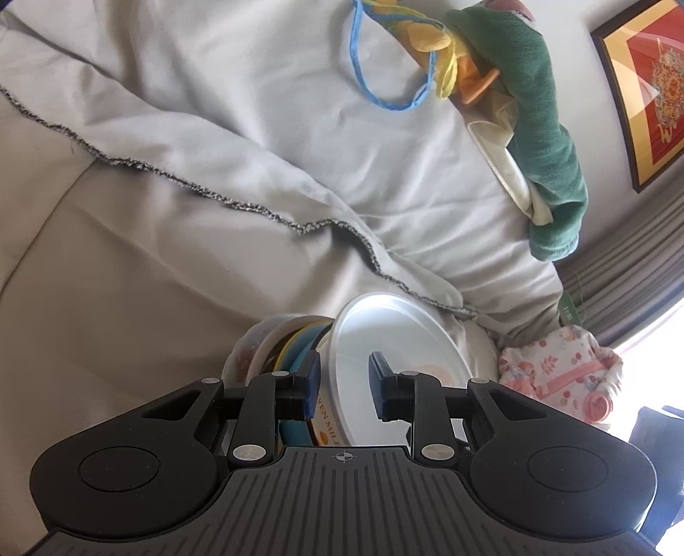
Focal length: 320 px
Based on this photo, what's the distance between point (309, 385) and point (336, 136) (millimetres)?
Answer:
The segment joining point (309, 385) and point (336, 136) has a length of 406 mm.
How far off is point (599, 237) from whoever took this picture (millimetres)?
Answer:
The picture puts point (599, 237) at a depth of 1012 mm.
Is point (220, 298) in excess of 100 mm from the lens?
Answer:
yes
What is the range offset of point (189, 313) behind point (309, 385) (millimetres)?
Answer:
Behind point (309, 385), at a greater camera distance, sits point (189, 313), by 135 mm.
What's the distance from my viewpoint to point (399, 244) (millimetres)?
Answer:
Looking through the camera, point (399, 244) is about 605 mm away.
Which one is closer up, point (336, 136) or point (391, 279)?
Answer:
Comparing how far point (336, 136) and point (391, 279) are from the camera, the nearer is point (336, 136).
